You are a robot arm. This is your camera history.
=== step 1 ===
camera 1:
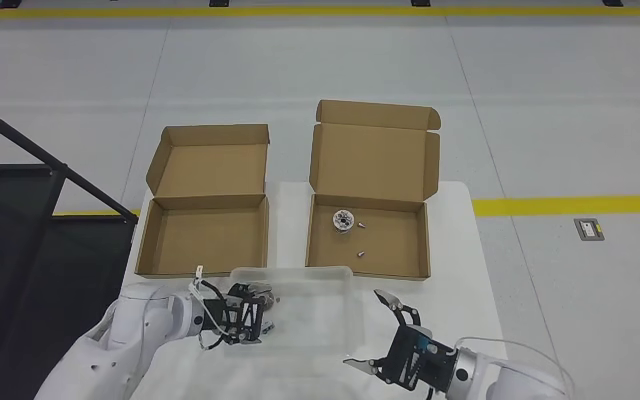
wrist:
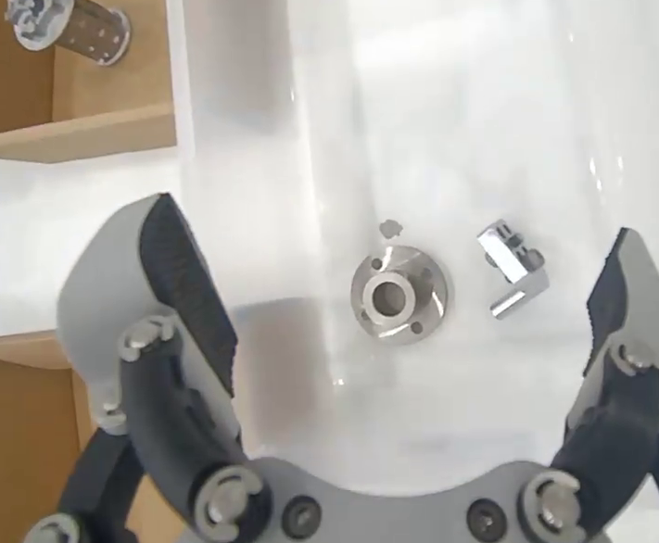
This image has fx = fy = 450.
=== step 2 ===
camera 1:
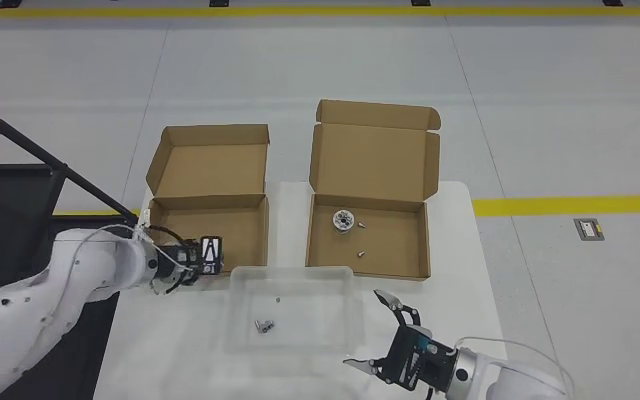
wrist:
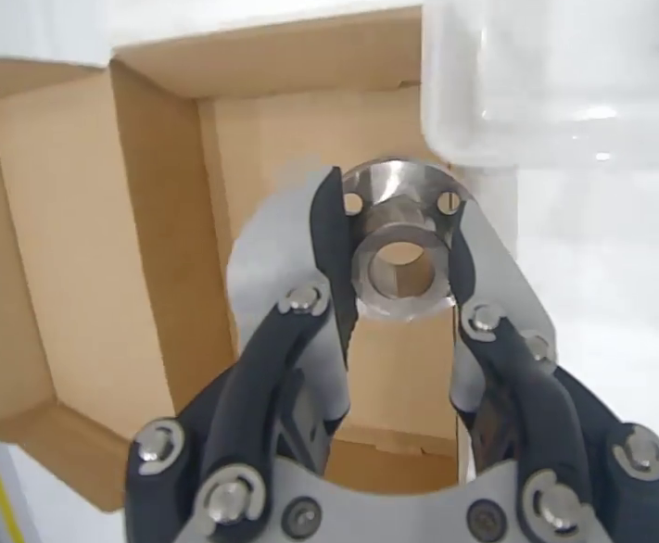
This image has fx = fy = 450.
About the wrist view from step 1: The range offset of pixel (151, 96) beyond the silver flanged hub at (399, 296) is 2 in.
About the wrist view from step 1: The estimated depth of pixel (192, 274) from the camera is 4 in.
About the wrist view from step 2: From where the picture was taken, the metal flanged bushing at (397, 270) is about 6 in away.
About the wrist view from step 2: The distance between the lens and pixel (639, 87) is 9 in.
